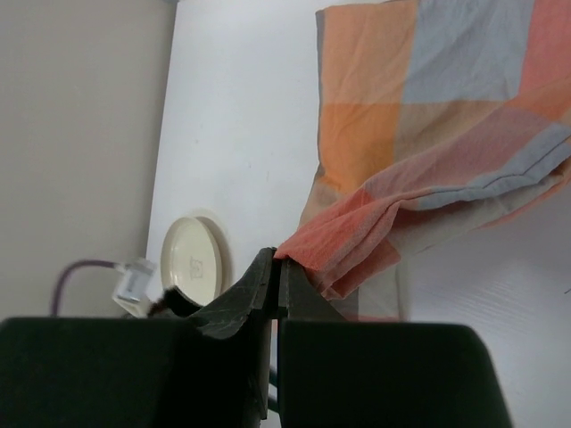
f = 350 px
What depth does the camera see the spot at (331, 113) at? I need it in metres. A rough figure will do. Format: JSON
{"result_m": 0.43}
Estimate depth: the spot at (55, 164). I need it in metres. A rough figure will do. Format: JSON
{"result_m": 0.67}
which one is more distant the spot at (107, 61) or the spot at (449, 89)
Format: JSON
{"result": "spot at (107, 61)"}
